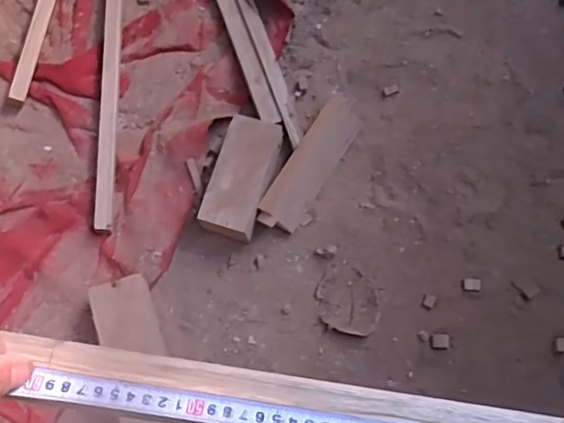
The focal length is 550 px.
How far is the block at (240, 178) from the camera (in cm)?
125.7
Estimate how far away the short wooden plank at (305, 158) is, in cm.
127.6
